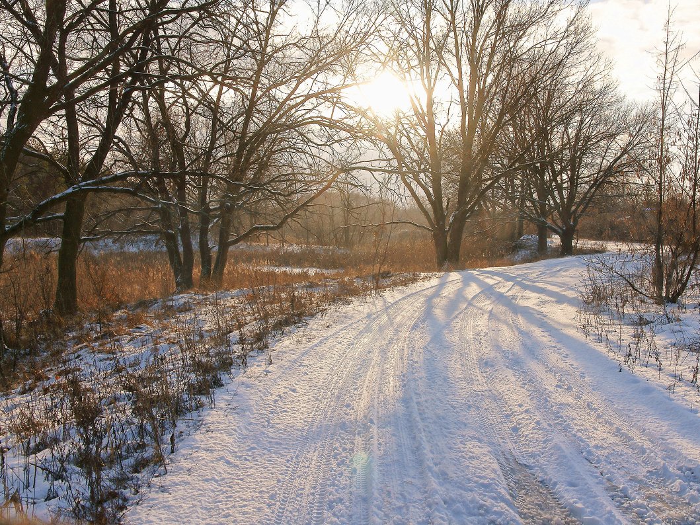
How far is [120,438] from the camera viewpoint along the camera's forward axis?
318 cm

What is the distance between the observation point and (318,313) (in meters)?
7.23

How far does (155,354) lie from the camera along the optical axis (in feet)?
17.4

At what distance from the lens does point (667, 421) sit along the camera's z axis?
3096mm

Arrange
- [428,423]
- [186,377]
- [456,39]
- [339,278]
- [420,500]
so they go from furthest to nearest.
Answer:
1. [456,39]
2. [339,278]
3. [186,377]
4. [428,423]
5. [420,500]

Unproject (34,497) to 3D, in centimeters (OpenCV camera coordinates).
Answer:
(-201, 150, 256)

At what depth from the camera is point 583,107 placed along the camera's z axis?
20.8m

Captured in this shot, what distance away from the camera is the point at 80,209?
8650 millimetres

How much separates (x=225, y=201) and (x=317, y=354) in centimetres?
349

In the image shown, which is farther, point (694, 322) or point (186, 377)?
point (694, 322)

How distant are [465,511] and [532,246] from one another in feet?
94.8

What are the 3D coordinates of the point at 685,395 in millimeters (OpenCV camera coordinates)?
(3080, 1224, 3450)

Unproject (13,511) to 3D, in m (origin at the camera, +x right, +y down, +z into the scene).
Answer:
(-2.01, 1.49, 2.41)

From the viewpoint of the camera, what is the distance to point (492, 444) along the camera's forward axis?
2.92 metres

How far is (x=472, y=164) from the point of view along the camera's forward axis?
17.9 meters

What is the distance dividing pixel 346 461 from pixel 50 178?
11.1m

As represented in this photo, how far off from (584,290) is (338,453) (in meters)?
7.76

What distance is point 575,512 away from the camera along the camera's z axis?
7.40ft

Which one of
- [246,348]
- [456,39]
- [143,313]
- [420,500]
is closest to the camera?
[420,500]

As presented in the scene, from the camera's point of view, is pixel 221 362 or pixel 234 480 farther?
pixel 221 362

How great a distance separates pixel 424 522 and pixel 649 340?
4.49 meters

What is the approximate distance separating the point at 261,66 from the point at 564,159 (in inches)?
598
